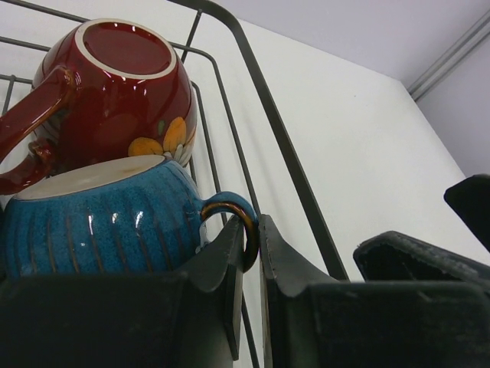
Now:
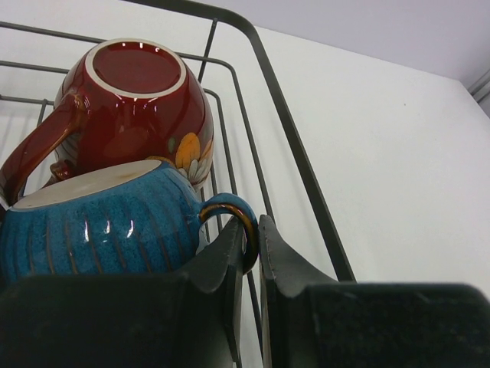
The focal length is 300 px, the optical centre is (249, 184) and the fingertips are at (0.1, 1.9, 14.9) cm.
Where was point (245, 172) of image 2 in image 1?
[224, 157]
